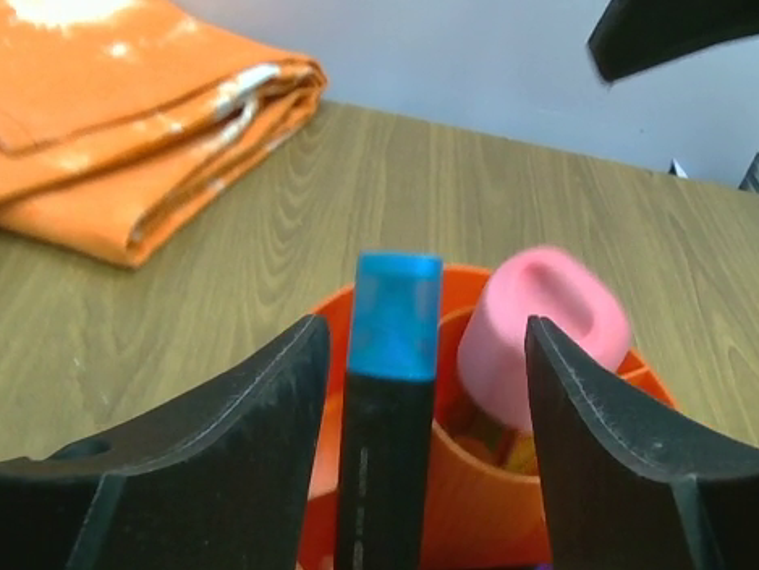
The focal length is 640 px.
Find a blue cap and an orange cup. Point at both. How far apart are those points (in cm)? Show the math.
Blue cap: pixel (397, 290), depth ≈ 16.6 cm
Orange cup: pixel (484, 509), depth ≈ 17.5 cm
Offset in the image plane ≈ 6.5 cm
Depth offset = 17.5 − 16.6 = 0.9 cm
Total distance = √(offset in the image plane² + depth offset²) = √(6.5² + 0.9²) = 6.6 cm
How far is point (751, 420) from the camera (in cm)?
36.7
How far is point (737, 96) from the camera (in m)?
0.578
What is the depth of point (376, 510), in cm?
16.3
